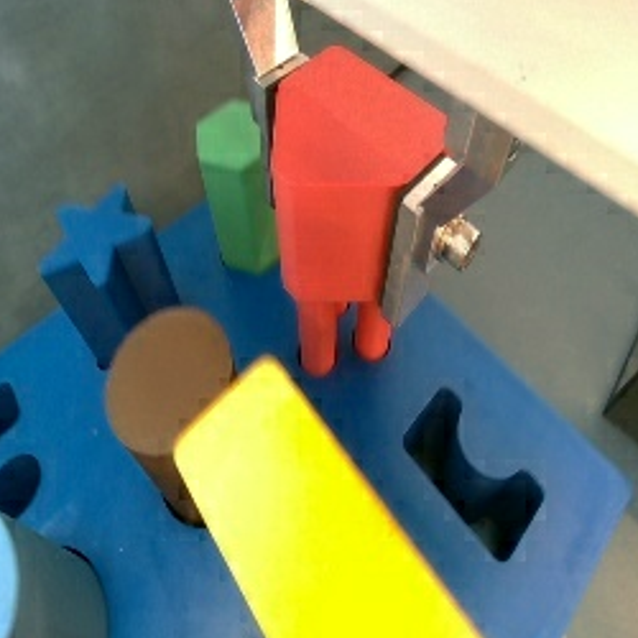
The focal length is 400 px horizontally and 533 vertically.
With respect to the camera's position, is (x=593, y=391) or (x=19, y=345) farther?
(x=593, y=391)

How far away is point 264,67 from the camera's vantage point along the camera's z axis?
0.127 m

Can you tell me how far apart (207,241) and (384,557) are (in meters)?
0.194

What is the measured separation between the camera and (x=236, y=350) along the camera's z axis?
0.192m

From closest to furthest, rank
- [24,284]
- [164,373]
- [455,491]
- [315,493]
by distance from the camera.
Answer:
[315,493]
[164,373]
[455,491]
[24,284]

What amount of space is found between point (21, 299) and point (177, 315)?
159 mm

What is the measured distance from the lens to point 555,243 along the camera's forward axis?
11.30 inches

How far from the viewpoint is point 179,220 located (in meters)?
0.234

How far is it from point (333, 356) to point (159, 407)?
0.078 meters

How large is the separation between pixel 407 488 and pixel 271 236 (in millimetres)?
113

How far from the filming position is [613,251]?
0.926ft

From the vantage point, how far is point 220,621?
13.9 cm

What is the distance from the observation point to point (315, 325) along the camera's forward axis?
6.13 inches

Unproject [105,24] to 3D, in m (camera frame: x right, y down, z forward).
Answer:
(-0.133, -0.138, 0.245)

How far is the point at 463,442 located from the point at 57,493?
16.9 centimetres

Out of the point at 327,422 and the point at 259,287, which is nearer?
the point at 327,422

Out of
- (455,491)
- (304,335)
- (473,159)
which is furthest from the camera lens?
(455,491)

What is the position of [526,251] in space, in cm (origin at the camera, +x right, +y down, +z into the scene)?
(14.8, -3.6, 28.4)

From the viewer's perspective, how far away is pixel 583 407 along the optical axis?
0.229 metres

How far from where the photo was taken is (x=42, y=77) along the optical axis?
0.749 feet

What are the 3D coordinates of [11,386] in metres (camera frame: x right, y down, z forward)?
(-0.146, 0.024, 0.186)

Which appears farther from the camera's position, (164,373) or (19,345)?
(19,345)

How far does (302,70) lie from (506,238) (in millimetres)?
215
